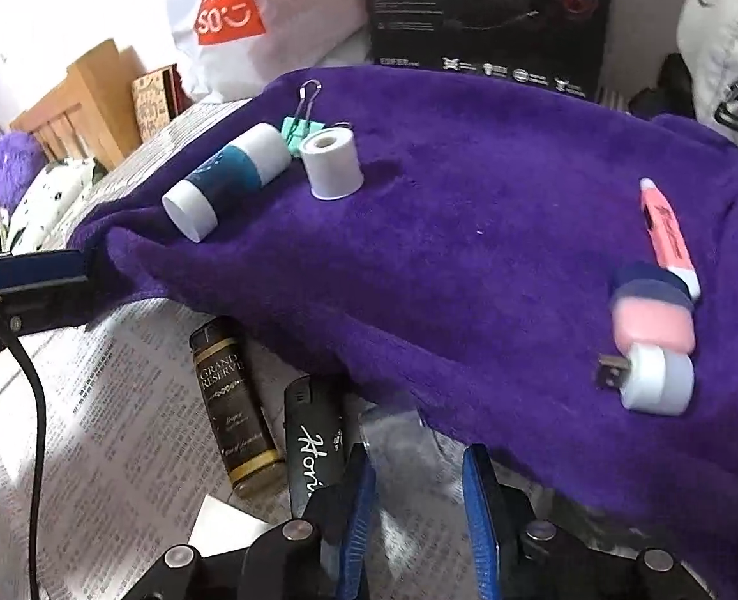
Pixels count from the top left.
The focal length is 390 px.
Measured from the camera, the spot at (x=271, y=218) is 21.2 cm away.
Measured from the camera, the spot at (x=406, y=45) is 30.9 cm away.
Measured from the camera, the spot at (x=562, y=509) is 10.2 cm away.
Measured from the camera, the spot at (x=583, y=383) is 12.3 cm away.
